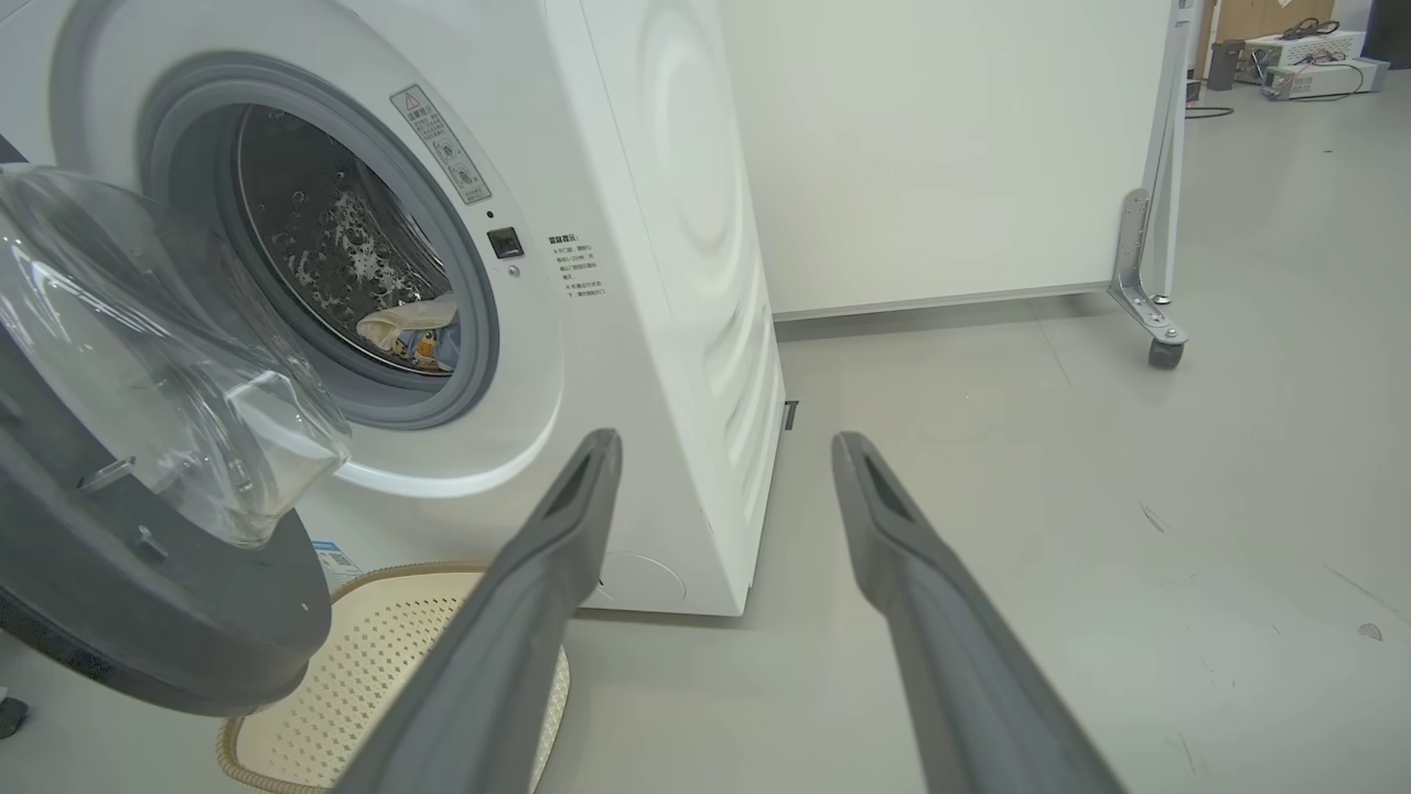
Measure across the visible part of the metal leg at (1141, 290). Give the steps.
Actual span: about 23.9 cm
Opposite edges: (1122, 216), (1162, 367)
Span in pixels = sqrt((1162 - 1122)^2 + (367 - 216)^2) = 156 px
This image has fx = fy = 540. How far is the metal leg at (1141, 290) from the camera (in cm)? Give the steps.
Distance = focal length * actual span / span in pixels = 540 * 23.9 / 156 = 82.7 cm
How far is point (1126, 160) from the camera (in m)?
0.764
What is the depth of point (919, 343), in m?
0.980
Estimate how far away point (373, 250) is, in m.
0.699
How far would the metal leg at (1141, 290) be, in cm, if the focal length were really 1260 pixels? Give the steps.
Distance = focal length * actual span / span in pixels = 1260 * 23.9 / 156 = 193.0 cm
